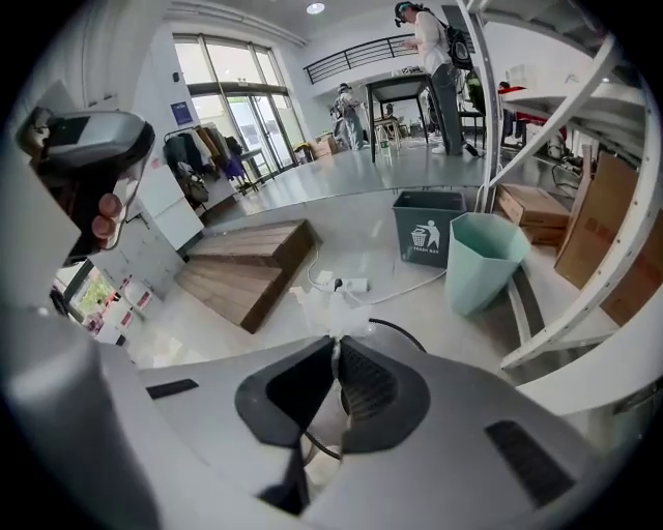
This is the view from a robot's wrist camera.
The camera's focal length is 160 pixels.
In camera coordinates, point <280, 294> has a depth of 789 millimetres.
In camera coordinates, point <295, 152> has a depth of 4333 millimetres.
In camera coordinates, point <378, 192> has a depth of 686 millimetres.
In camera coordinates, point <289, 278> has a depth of 857 millimetres.
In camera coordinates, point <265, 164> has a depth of 3258 millimetres.
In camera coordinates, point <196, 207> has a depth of 1770 millimetres.
